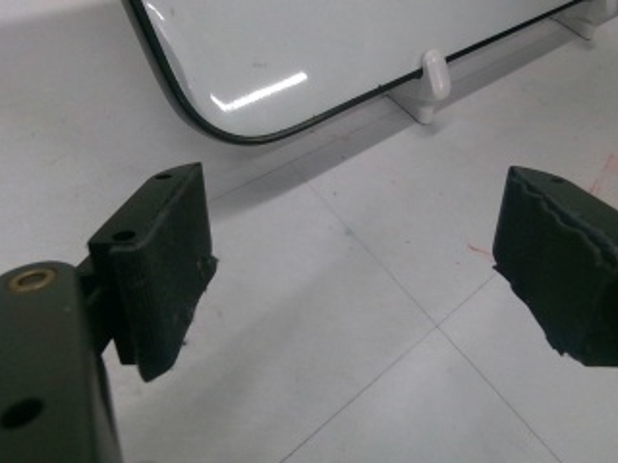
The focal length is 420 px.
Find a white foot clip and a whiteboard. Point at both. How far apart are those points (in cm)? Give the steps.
White foot clip: at (418, 95), depth ≈ 20.0 cm
Whiteboard: at (269, 62), depth ≈ 14.9 cm
Difference in the image plane ≈ 6.4 cm
Depth difference = 20.0 - 14.9 = 5.1 cm
Straight-line distance = √(difference in the image plane² + depth difference²) = √(6.4² + 5.1²) = 8.2 cm
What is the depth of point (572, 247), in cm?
7.9
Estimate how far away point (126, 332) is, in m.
0.078
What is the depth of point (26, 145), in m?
0.169
